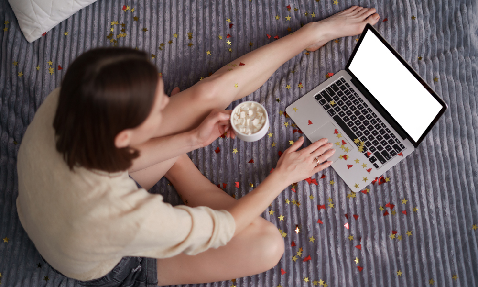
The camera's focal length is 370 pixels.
Along the camera's viewing axis, the laptop keyboard near (359, 122) is 105.3cm out.
Seen from the camera, the silver laptop near (369, 111) lies at a depth of 105.3cm.
Compared with the spot at pixel (106, 121), the spot at pixel (432, 161) is farther from the lens by 40.0cm.
